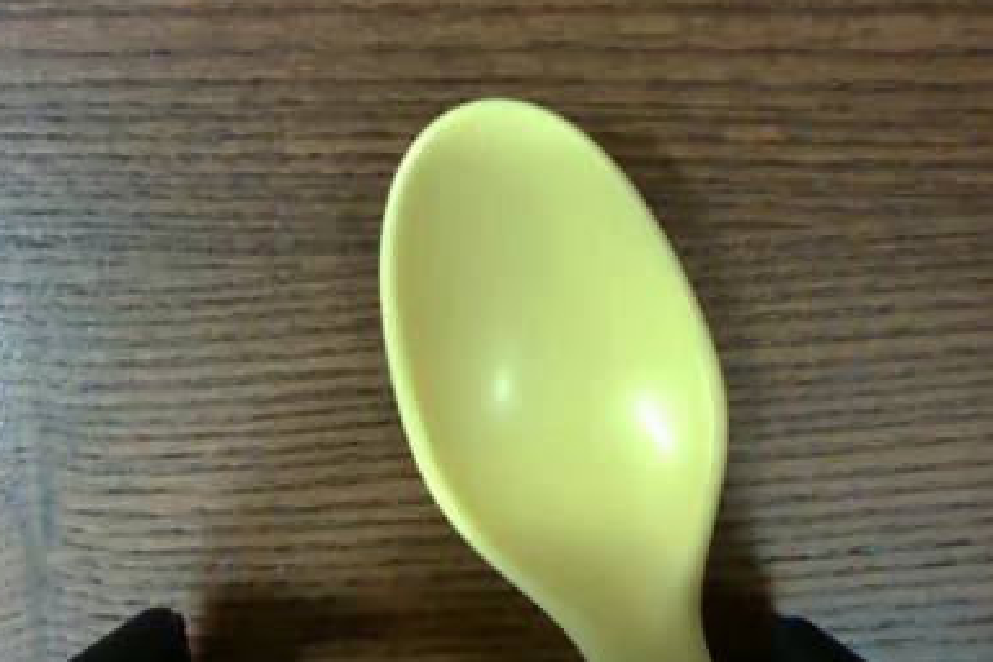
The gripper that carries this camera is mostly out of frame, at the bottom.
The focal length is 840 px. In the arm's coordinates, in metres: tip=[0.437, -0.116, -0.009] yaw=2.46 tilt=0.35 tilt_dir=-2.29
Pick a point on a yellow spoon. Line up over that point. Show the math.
Yellow spoon: pixel (552, 352)
Going straight down, the gripper lands at: (471, 640)
Offset right in the image ≈ 0.009 m
Offset up in the image ≈ 0.035 m
Image right, in the arm's axes = (cos(yaw), sin(yaw)) = (cos(2.46), sin(2.46)) = (-0.777, 0.630)
Image up, in the arm's axes = (-sin(yaw), cos(yaw)) = (-0.630, -0.777)
Move = offset right × image right + offset up × image up = 0.009 × (-0.777, 0.630) + 0.035 × (-0.630, -0.777) = (-0.029, -0.022) m
New position = tip + move = (0.437, -0.116) + (-0.029, -0.022) = (0.408, -0.138) m
Distance to move = √((-0.029)² + (-0.022)²) = 0.036 m
Already lined up (within 0.02 m)? 0.036 ≥ 0.02, so no
